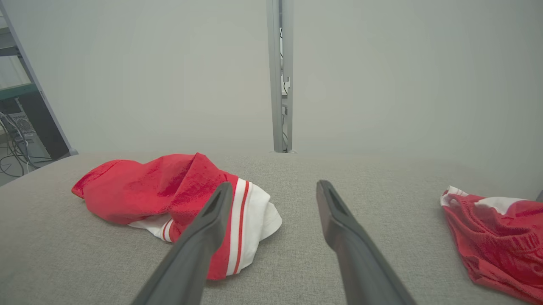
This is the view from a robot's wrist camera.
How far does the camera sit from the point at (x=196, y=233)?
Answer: about 2.9 in
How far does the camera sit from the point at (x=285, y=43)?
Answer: about 24.9 in
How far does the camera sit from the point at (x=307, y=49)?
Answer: about 24.7 in
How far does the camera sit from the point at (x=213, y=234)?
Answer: about 3.1 in
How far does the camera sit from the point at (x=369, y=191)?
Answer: about 13.1 in
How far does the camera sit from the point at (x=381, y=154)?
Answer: about 28.8 in
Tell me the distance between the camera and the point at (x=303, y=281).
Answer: about 8.3 in
